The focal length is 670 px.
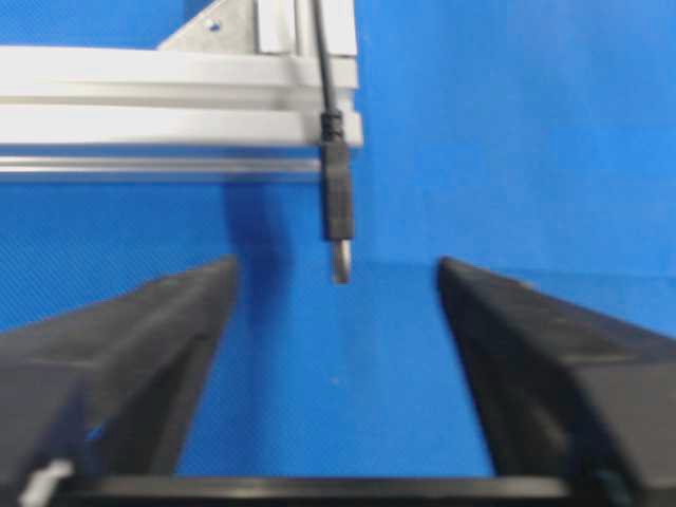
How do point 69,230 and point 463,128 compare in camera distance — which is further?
point 463,128

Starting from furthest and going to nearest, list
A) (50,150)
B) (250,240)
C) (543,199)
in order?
1. (543,199)
2. (250,240)
3. (50,150)

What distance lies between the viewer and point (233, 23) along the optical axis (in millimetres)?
206

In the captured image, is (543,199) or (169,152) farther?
(543,199)

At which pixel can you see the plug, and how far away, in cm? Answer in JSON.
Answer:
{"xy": [336, 216], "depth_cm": 17.9}

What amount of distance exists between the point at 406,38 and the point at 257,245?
0.319 ft

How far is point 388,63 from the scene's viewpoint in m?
0.239

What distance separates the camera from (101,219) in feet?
0.666

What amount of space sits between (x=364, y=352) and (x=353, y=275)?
0.96 inches

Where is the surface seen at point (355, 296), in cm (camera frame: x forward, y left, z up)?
(21.0, -0.9, -1.5)

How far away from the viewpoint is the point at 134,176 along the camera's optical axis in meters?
0.204

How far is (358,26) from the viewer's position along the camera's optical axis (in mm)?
242

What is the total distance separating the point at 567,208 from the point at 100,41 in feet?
0.551

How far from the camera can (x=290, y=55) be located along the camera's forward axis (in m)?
0.204

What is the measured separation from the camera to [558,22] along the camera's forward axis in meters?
0.259

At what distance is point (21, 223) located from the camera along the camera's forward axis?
19.8cm

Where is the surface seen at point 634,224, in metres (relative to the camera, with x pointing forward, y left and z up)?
(0.237, -0.109, 0.009)

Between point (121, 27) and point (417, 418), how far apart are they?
0.521 ft
